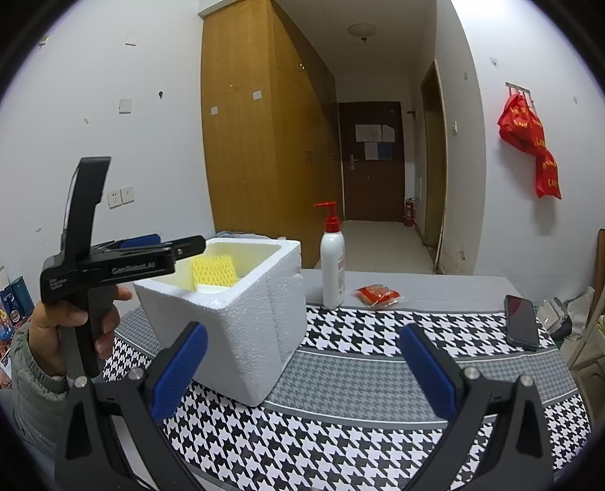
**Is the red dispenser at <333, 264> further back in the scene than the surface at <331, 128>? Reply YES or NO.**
NO

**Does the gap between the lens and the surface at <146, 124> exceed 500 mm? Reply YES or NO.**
YES

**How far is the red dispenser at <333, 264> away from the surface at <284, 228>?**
About 121.4 cm

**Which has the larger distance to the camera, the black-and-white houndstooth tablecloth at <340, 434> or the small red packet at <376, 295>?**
The small red packet

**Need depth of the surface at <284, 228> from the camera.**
About 158.2 cm

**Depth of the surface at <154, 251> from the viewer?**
About 14.6 cm

